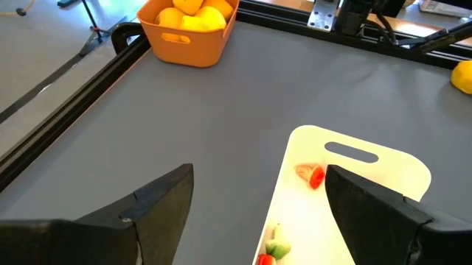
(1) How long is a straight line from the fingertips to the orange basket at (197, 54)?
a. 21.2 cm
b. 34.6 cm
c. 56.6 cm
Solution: b. 34.6 cm
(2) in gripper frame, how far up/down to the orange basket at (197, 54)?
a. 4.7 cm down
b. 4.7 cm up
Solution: b. 4.7 cm up
